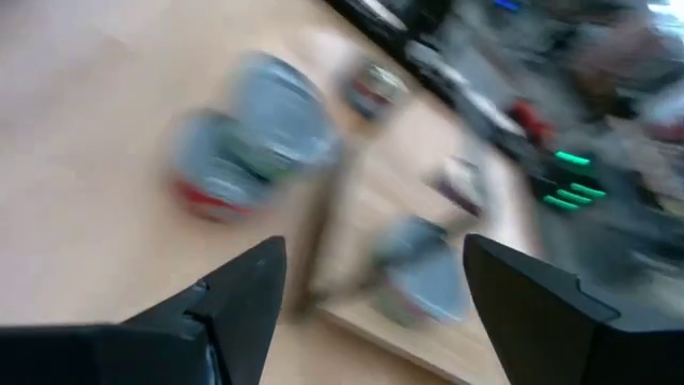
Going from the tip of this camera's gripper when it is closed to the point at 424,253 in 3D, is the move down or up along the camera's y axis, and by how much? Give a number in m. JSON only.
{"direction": "down", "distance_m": 0.030}

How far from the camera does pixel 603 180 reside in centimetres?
298.8

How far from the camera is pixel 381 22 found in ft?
2.037

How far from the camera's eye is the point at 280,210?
12.30 inches

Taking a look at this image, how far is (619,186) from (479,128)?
3.015 metres

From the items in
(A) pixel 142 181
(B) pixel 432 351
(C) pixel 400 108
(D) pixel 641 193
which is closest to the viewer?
(A) pixel 142 181

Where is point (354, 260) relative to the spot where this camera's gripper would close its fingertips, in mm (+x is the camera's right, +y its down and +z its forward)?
(-2, 35, 168)

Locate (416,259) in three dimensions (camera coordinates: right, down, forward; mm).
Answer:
(57, 51, 271)

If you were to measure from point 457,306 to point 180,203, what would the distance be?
8.93 inches

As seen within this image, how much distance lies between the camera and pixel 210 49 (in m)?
0.362

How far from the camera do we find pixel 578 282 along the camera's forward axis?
73 mm

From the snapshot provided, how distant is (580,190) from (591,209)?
184 mm

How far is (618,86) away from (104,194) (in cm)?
428.1

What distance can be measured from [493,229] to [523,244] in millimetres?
81

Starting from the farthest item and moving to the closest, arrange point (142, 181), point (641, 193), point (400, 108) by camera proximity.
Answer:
point (641, 193) → point (400, 108) → point (142, 181)

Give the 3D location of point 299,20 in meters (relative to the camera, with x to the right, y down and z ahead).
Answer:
(-0.063, -0.251, 0.506)

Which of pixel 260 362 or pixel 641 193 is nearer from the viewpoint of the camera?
pixel 260 362

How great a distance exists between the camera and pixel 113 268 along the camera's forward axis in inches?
8.39

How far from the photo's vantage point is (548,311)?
0.070 m

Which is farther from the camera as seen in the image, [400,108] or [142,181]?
[400,108]

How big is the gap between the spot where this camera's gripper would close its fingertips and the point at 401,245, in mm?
168

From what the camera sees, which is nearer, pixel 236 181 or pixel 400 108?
pixel 236 181

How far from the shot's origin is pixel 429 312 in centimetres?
25.3

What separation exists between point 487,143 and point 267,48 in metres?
0.486

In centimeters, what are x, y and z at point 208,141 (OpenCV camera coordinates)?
(-10.3, -3.9, 26.6)

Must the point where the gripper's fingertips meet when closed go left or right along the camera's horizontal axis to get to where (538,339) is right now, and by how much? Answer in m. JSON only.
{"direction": "right", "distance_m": 0.031}

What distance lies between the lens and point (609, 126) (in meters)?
3.203
